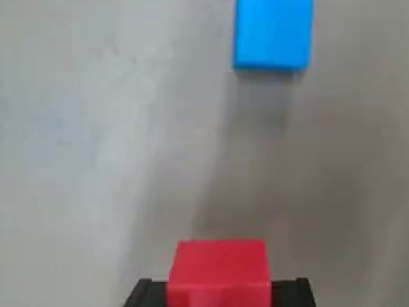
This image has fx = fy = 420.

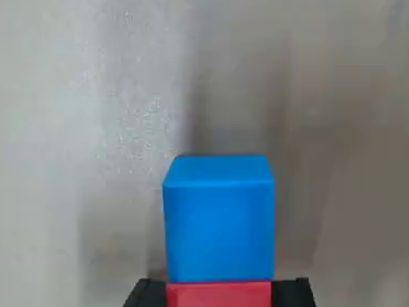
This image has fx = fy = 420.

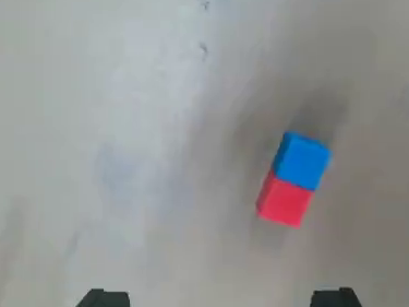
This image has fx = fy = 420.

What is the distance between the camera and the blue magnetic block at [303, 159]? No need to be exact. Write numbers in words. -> thirty-three centimetres
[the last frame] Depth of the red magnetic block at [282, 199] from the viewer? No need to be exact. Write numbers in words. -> thirty-four centimetres
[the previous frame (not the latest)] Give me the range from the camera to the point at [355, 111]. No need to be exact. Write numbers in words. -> sixteen centimetres
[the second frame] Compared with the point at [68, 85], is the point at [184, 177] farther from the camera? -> no
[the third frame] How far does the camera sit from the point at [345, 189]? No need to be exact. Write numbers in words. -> thirty-seven centimetres
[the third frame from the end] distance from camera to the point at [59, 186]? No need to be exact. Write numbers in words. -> twenty-four centimetres
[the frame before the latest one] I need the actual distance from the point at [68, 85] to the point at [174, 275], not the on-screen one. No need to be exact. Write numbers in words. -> eight centimetres
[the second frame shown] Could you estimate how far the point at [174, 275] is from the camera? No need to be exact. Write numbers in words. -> thirteen centimetres
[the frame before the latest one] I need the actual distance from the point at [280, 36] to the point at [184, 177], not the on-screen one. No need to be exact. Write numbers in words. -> seven centimetres
